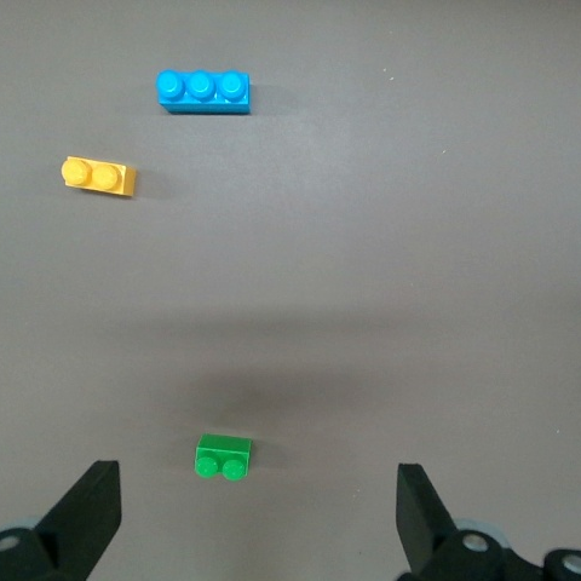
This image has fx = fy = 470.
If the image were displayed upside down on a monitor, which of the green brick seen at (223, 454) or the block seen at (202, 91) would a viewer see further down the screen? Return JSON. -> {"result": "the block"}
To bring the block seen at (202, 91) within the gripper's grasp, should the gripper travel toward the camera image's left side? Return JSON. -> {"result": "yes"}
